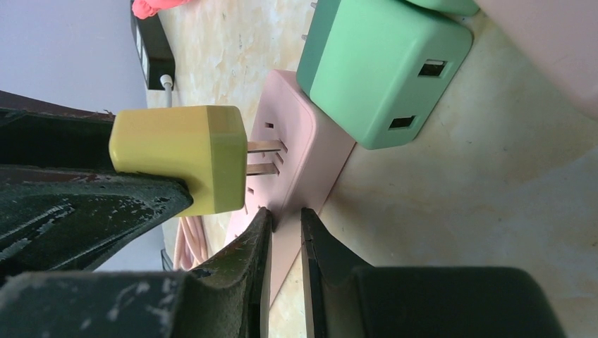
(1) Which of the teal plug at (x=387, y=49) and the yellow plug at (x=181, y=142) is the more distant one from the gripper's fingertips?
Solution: The teal plug.
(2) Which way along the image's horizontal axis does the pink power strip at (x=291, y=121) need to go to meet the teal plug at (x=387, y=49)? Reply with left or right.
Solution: Right.
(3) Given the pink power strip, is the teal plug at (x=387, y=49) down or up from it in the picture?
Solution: Up.
